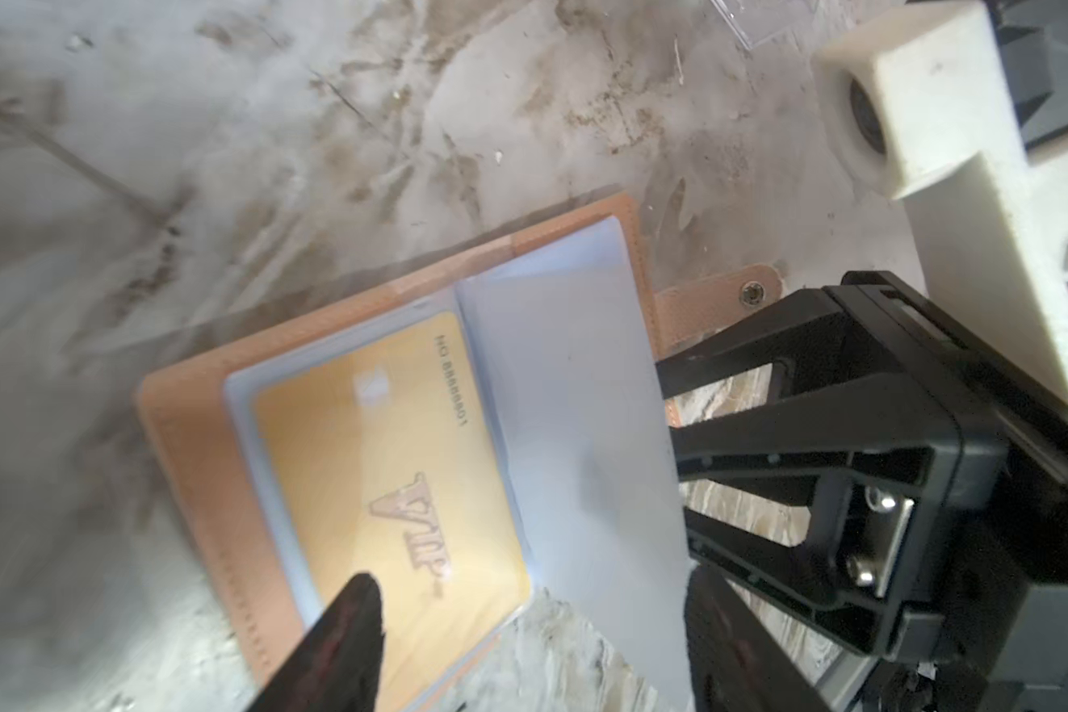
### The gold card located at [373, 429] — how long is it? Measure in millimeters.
90

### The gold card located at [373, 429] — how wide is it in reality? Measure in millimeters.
56

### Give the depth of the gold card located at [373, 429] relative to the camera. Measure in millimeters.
140

